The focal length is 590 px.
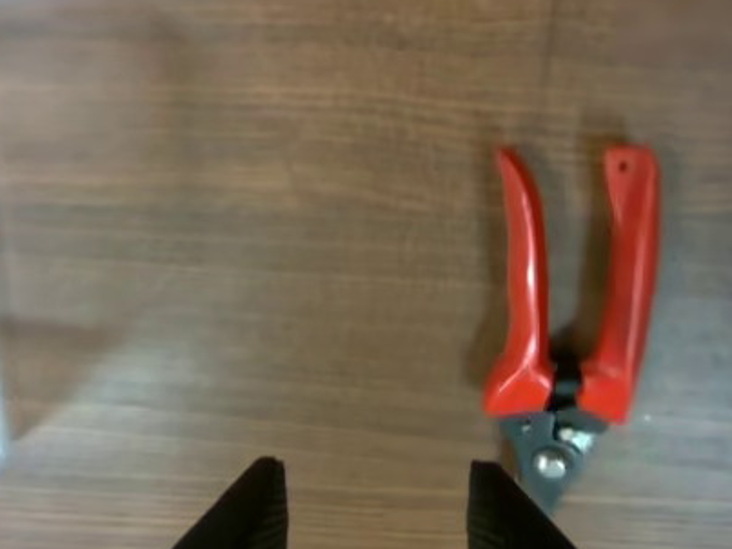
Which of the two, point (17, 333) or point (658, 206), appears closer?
point (658, 206)

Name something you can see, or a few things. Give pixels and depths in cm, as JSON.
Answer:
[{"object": "tabletop", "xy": [257, 128], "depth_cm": 18.5}]

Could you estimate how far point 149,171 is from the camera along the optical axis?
0.635ft

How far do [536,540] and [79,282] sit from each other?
19.2cm

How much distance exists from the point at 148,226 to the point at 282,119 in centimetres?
6.1

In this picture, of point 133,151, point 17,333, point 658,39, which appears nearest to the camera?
point 658,39

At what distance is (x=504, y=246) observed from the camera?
0.195m

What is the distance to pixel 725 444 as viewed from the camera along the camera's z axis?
0.729ft

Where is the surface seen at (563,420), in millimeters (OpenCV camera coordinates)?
(70, 52, 206)

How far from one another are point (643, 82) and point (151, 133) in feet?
0.498

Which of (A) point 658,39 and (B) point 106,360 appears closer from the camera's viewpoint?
(A) point 658,39

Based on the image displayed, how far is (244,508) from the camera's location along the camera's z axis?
0.074 m

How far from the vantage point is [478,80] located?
6.88 inches

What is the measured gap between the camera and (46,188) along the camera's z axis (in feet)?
0.650

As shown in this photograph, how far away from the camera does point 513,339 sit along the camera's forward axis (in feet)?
0.643

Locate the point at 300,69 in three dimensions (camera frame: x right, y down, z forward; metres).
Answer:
(-0.019, -0.061, 0.177)

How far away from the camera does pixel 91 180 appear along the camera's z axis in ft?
0.643

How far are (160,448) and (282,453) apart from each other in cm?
5.0
